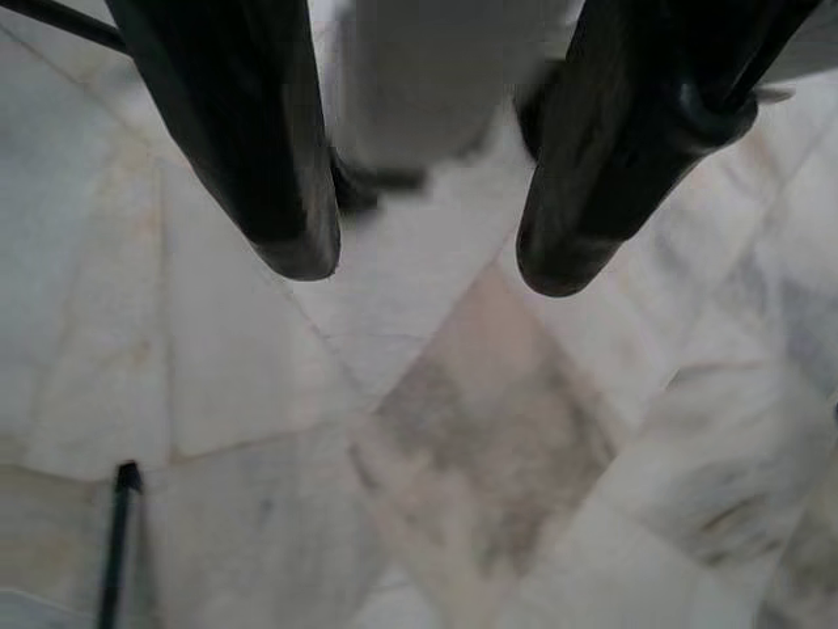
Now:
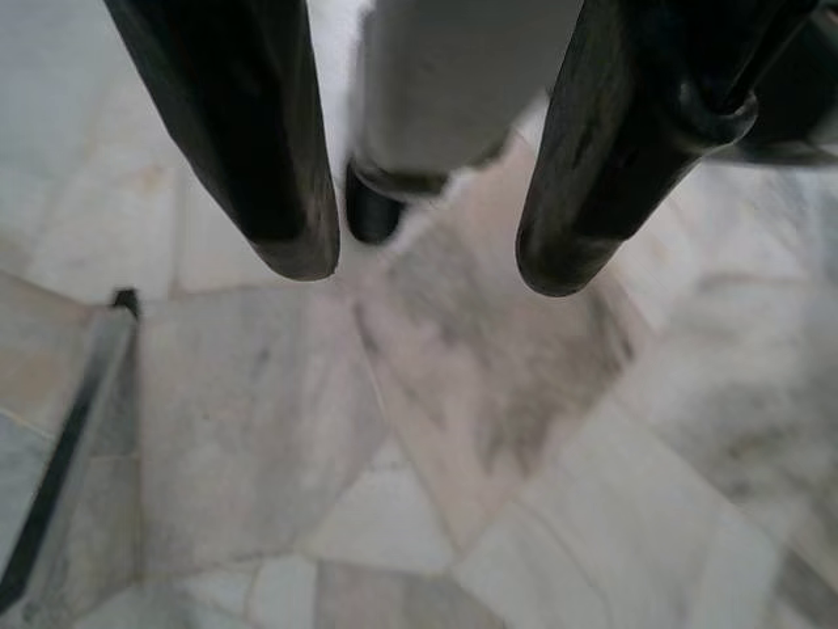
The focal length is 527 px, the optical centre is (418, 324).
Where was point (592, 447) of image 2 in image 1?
[580, 542]
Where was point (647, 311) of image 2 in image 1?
[624, 412]
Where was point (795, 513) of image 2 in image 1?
[765, 562]
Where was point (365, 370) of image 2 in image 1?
[365, 504]
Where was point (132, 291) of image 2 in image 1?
[134, 464]
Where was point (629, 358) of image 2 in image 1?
[610, 456]
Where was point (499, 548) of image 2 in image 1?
out of view
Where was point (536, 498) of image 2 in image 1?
[531, 594]
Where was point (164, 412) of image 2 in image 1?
[177, 569]
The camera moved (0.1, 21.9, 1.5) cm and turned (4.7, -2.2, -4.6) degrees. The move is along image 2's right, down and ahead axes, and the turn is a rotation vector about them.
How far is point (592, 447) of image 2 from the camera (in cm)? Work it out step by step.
Same point in image 1: (580, 542)
Lens distortion: small
With the camera's turn undone = (580, 542) rotated by (-4.7, 2.2, 4.6) degrees = (589, 612)
Shift in y = 612 - 447 = 165 px
Pixels from centre = 612 - 324 = 288 px
Depth = (focal length * move down - pixels from centre * move ahead) / shift = (527 * 21.9 - 288 * 1.5) / 165 = (11541.3 - 432) / 165 = 11109.3 / 165 = 67.3 cm
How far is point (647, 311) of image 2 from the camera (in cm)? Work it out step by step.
Same point in image 1: (624, 412)
Lens distortion: small
With the camera's turn undone = (624, 412) rotated by (-4.7, 2.2, 4.6) degrees = (642, 477)
Shift in y = 477 - 311 = 166 px
Pixels from centre = 477 - 324 = 153 px
Depth = (focal length * move down - pixels from centre * move ahead) / shift = (527 * 21.9 - 153 * 1.5) / 166 = (11541.3 - 229.5) / 166 = 11311.8 / 166 = 68.1 cm
